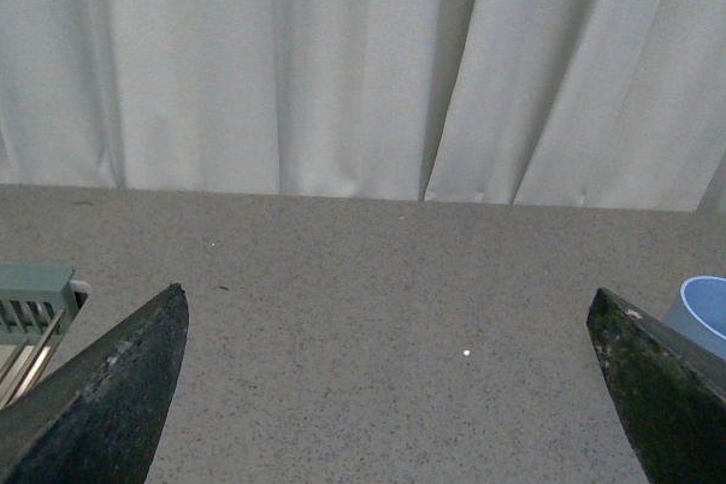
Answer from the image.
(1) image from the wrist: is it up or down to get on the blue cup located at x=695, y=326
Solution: down
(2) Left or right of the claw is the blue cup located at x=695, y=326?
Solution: right
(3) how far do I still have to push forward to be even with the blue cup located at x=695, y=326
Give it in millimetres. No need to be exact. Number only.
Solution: 184
